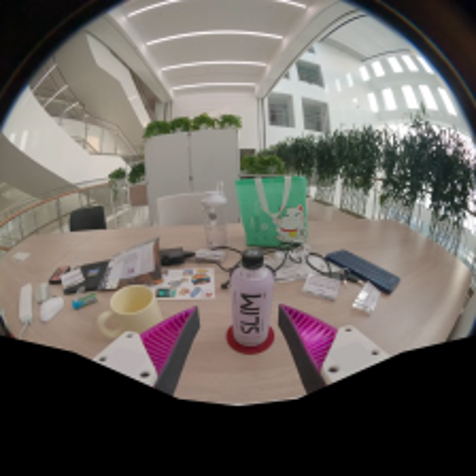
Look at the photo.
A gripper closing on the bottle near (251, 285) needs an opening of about 5.6 centimetres.
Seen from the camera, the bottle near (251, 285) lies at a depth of 25.0 centimetres.
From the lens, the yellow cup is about 25.2 centimetres away.
